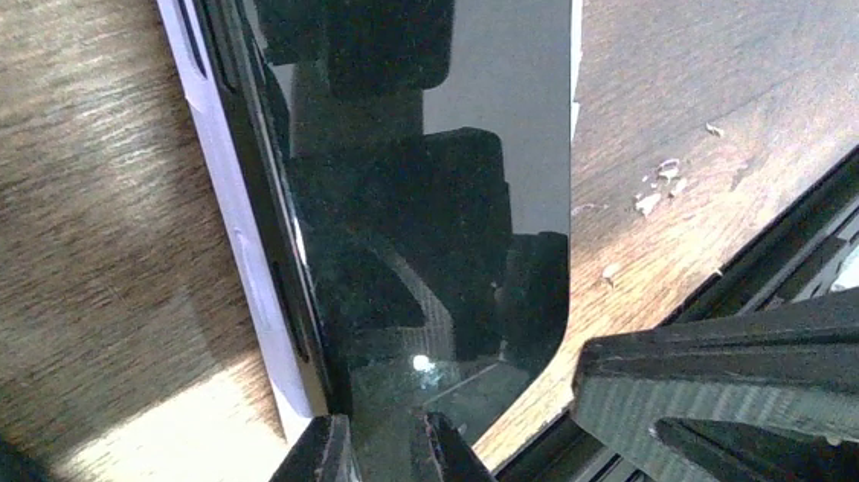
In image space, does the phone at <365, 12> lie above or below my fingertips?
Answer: above
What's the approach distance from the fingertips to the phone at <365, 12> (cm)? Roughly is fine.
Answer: 1
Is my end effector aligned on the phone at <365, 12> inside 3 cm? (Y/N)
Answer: N
